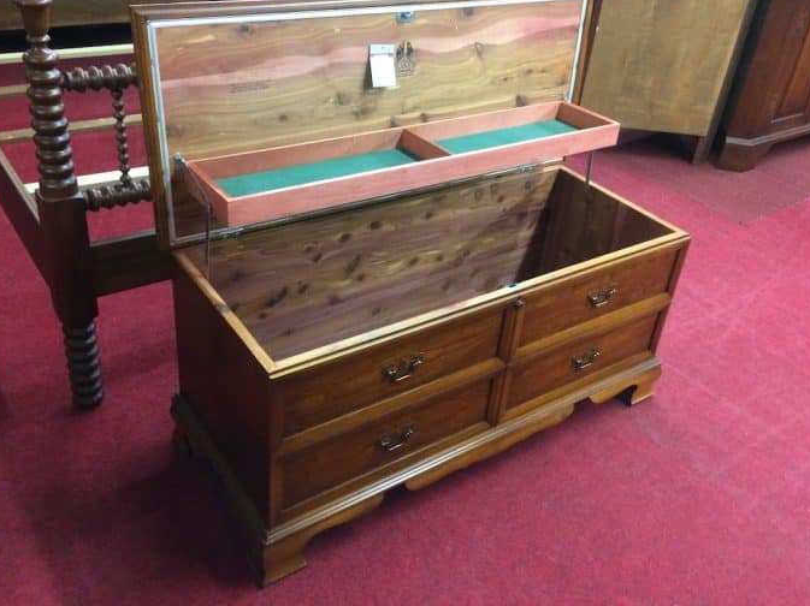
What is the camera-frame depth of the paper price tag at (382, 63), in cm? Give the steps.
Opposite edges: (382, 43), (382, 88)
Real span across the line of sight ≈ 10.1 cm
Span in pixels = 88 - 43 = 45 px
Focal length ≈ 770 px
Distance = focal length × real span / span in pixels = 770 × 10.1 / 45 = 172.8 cm
